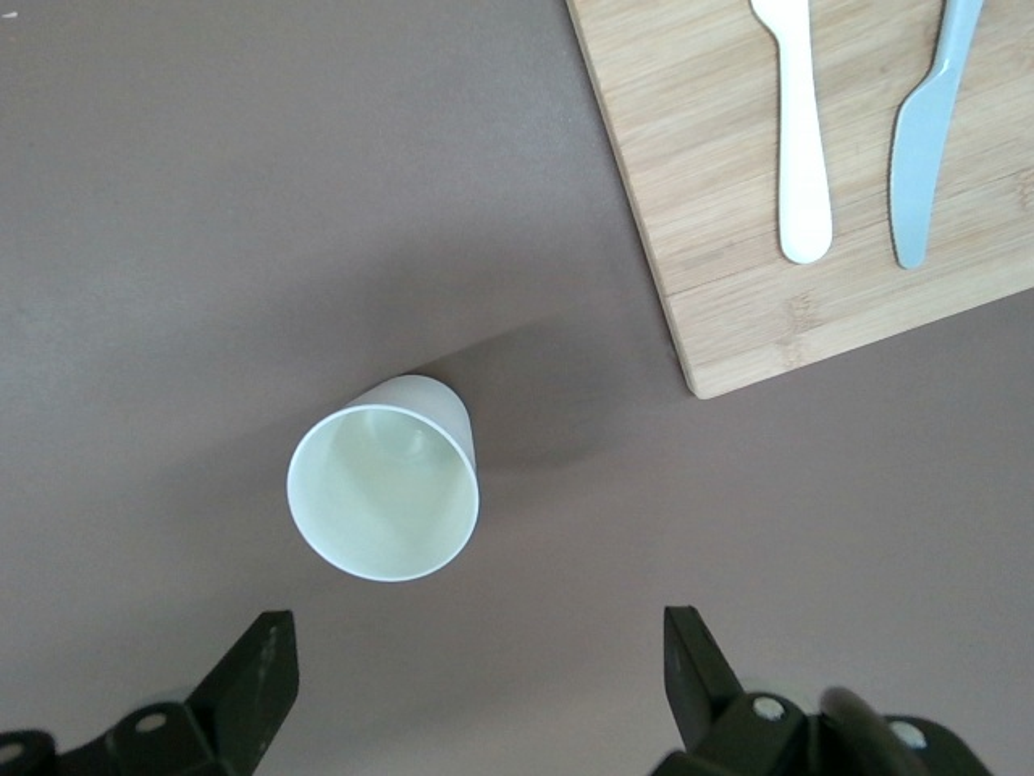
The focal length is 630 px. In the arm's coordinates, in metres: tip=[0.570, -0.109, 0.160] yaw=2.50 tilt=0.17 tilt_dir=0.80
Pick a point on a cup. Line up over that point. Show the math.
Cup: pixel (382, 476)
Where the gripper would land: (503, 417)
Gap right in the picture ≈ -0.061 m
Gap up in the picture ≈ -0.025 m
Picture right, in the arm's axes = (cos(yaw), sin(yaw)) = (cos(2.50), sin(2.50)) = (-0.801, 0.598)
Picture up, in the arm's axes = (-sin(yaw), cos(yaw)) = (-0.598, -0.801)
Move = gap right × picture right + gap up × picture up = -0.061 × (-0.801, 0.598) + (-0.025) × (-0.598, -0.801) = (0.064, -0.016) m
Goal = tip + move = (0.570, -0.109) + (0.064, -0.016) = (0.634, -0.125) m
Distance to move = √(0.064² + (-0.016)²) = 0.066 m
Already lined up (within 0.02 m)? 0.066 ≥ 0.02, so no
